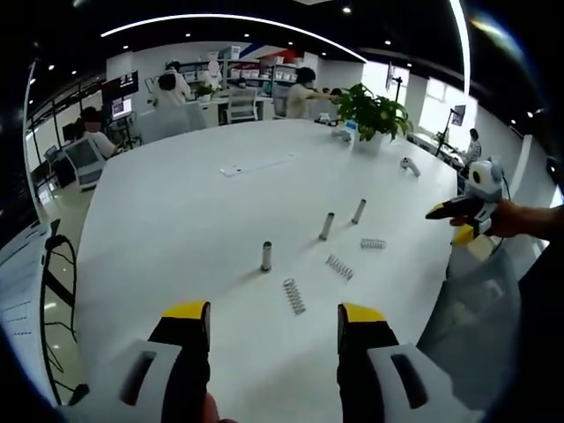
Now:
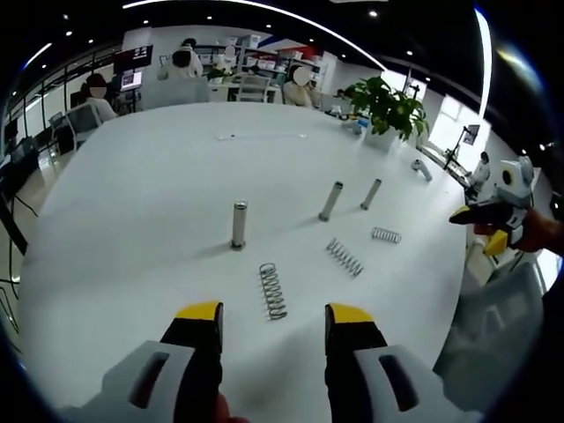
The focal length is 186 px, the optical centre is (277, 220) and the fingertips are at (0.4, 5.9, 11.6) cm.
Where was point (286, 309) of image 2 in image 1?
[304, 307]
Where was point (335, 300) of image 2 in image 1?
[345, 301]
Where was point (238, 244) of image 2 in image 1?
[266, 268]
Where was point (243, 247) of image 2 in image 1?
[270, 269]
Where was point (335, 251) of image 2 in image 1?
[332, 263]
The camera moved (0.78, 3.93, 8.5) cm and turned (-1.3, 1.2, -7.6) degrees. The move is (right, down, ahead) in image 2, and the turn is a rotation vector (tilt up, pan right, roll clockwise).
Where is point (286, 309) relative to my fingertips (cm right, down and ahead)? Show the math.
In image 1: (304, 307)
Lens distortion: small
Corrected for the turn = (304, 307) rotated by (1.3, -1.2, 7.6) degrees = (288, 304)
Disparity in y = 304 - 309 = -5 px, too small to triangulate
Depth by eye ≈ 15.4 cm
Right of the camera ≈ 0.8 cm
Down from the camera ≈ 8.0 cm
From the fingertips = (right, down, depth) - fingertips = (0.8, 8.0, 15.4) - (0.4, 5.9, 11.6) = (0.4, 2.1, 3.8) cm
Would the fingertips close on that exact spot? no
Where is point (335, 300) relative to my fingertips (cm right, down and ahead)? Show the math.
In image 1: (345, 301)
Lens distortion: too large to triangulate
Depth by eye ≈ 16.8 cm
Right of the camera ≈ 5.8 cm
Down from the camera ≈ 8.1 cm
From the fingertips = (right, down, depth) - fingertips = (5.8, 8.1, 16.8) - (0.4, 5.9, 11.6) = (5.4, 2.2, 5.2) cm
Would the fingertips close on that exact spot? no
